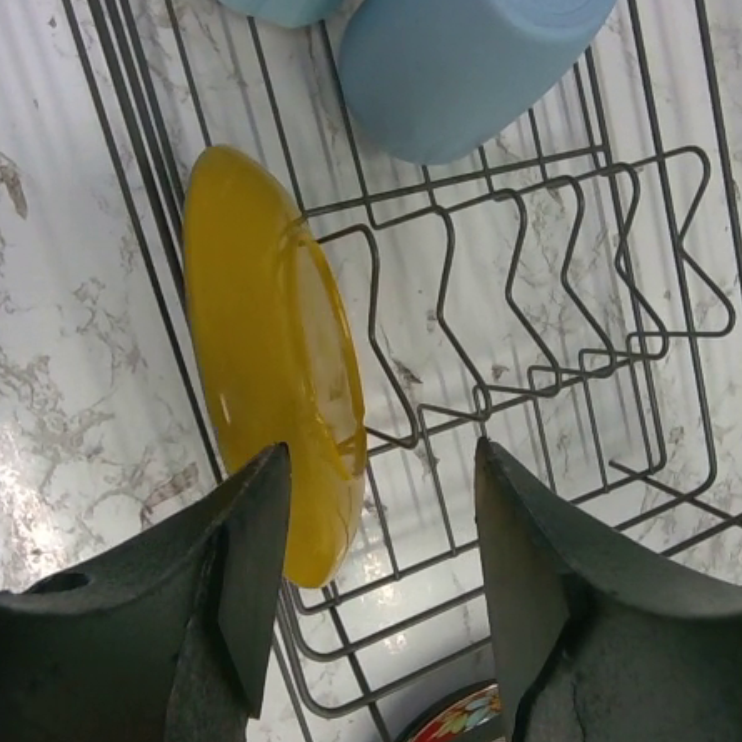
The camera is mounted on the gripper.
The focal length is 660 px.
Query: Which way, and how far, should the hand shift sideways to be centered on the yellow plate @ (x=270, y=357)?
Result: 30 millimeters to the left
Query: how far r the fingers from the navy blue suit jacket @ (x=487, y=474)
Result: Navy blue suit jacket not visible
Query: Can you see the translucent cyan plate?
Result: No
